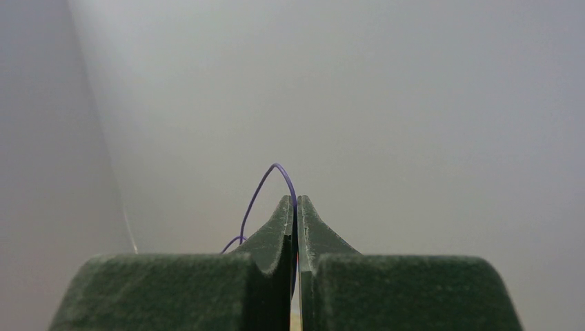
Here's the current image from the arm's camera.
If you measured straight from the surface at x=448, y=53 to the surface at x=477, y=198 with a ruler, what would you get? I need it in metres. They're about 0.268 m apart.
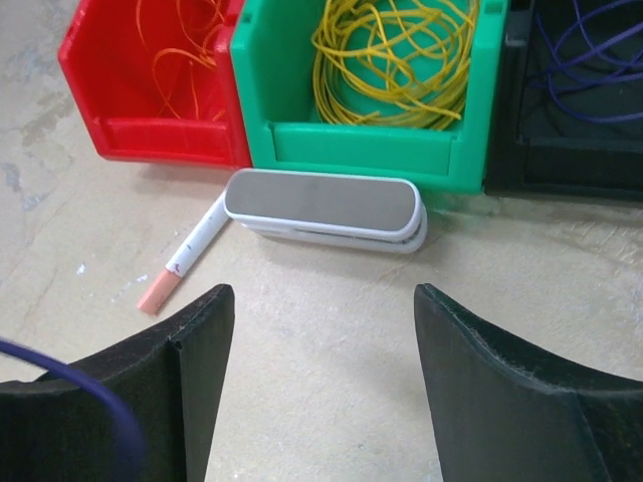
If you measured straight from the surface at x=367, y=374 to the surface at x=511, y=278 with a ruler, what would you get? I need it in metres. They're about 0.086 m apart.
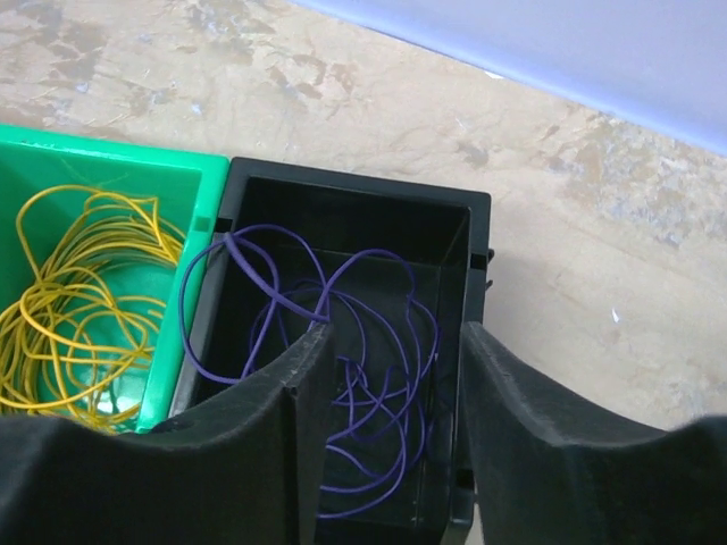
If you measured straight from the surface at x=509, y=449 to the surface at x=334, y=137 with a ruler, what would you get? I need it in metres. They're about 0.274 m apart.
